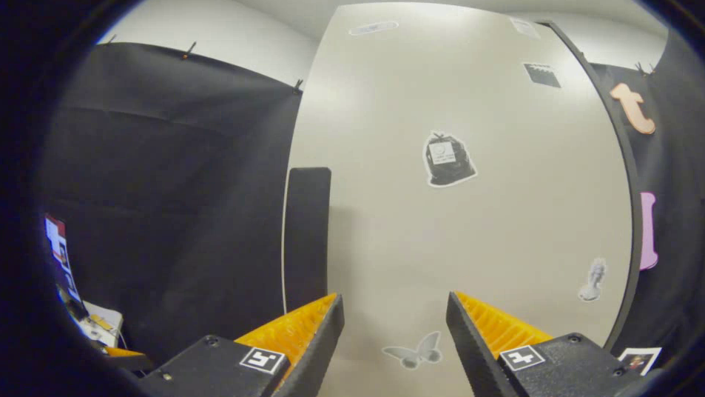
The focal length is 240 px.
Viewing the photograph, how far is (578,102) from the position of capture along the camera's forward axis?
0.186 meters

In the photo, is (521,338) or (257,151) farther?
(257,151)

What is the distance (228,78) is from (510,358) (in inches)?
50.64

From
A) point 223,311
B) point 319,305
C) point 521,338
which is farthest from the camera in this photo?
point 223,311

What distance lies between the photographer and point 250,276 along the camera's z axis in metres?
0.869

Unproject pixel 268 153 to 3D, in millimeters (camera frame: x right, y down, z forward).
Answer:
(-382, -227, 1014)

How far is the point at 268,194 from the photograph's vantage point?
3.266ft

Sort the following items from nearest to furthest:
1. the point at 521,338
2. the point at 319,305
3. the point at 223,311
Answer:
the point at 521,338 → the point at 319,305 → the point at 223,311

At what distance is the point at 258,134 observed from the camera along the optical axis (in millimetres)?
995

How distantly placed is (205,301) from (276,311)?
333mm

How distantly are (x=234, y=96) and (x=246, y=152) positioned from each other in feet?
1.118

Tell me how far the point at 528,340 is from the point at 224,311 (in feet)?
3.244

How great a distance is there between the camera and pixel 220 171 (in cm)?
91.9

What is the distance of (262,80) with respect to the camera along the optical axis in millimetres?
1032

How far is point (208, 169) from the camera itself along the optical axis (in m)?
0.909

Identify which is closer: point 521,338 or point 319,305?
point 521,338

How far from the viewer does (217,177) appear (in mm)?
909

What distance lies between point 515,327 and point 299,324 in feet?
0.377

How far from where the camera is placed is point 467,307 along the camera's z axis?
0.390 ft

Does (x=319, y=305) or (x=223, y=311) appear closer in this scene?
(x=319, y=305)

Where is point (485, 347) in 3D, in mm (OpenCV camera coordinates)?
(58, 77, 76)

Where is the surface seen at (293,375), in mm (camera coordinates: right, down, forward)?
(-28, 79, 69)

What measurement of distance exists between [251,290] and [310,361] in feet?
3.071
